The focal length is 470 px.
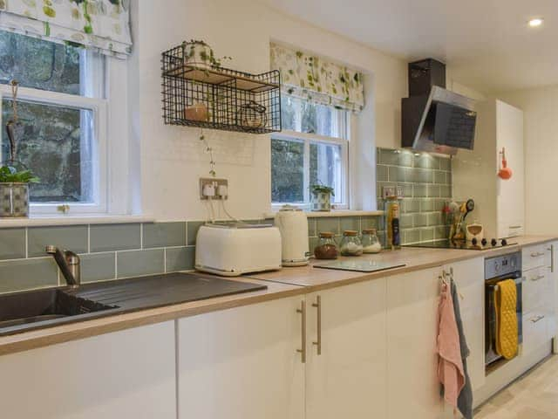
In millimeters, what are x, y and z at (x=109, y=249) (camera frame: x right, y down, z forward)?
(-653, 153, 1817)

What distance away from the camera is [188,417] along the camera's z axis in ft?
4.42

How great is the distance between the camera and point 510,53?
127 inches

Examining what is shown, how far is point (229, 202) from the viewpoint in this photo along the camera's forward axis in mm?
2258

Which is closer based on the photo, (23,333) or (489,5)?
(23,333)

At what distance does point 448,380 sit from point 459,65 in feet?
7.49

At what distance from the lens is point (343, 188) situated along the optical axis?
10.5 ft

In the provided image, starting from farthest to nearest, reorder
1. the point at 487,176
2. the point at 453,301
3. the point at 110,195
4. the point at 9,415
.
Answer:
the point at 487,176 → the point at 453,301 → the point at 110,195 → the point at 9,415

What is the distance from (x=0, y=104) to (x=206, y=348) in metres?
1.15

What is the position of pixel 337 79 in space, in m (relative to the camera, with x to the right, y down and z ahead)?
(0.37, -0.82, 2.97)

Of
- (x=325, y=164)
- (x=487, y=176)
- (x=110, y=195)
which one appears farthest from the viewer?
(x=487, y=176)

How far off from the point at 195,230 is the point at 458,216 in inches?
96.6

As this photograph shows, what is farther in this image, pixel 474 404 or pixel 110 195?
pixel 474 404

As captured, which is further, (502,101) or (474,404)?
(502,101)

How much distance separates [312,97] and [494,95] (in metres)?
2.47

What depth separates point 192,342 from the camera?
1.37 metres

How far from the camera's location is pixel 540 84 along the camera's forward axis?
13.4 feet

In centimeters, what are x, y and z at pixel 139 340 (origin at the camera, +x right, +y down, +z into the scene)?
(-37, 35, 125)

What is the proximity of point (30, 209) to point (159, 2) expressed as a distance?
100 centimetres

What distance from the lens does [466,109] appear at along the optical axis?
134 inches

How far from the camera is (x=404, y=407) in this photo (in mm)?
2184

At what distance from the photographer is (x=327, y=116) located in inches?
123

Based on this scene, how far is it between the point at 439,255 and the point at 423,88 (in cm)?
132
